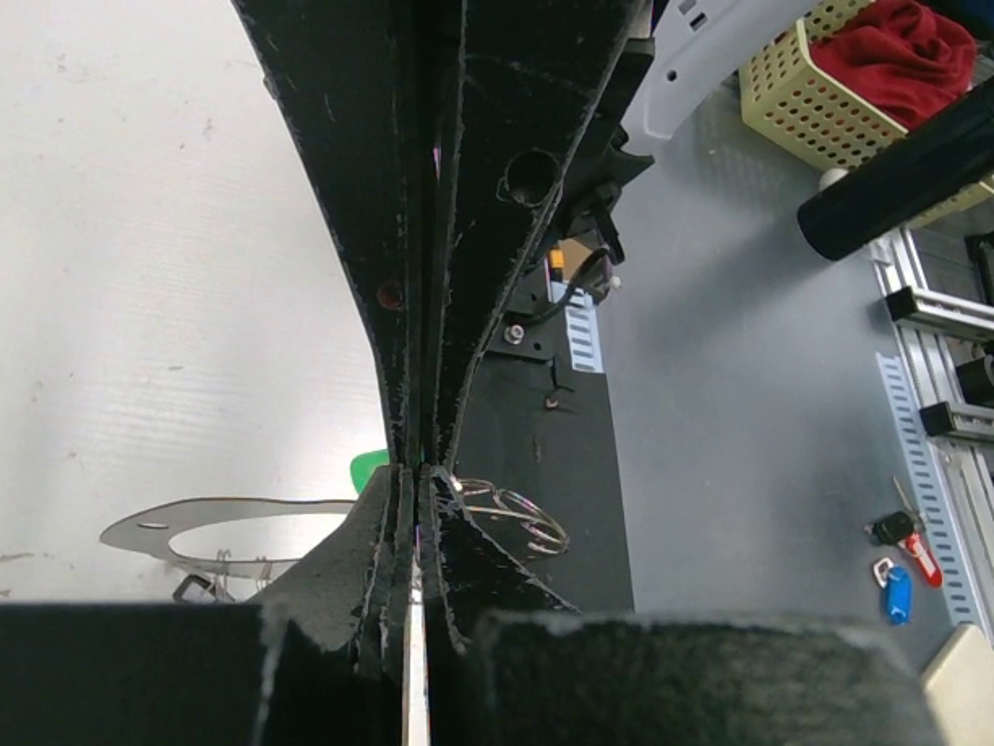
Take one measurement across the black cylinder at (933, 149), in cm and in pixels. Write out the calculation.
True size ~ 6.3 cm
Edges: (920, 126), (956, 190)
Size in pixels = sqrt((956 - 920)**2 + (190 - 126)**2) = 73 px
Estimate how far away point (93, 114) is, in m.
0.440
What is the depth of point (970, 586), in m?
0.618
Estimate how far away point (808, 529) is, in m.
0.562
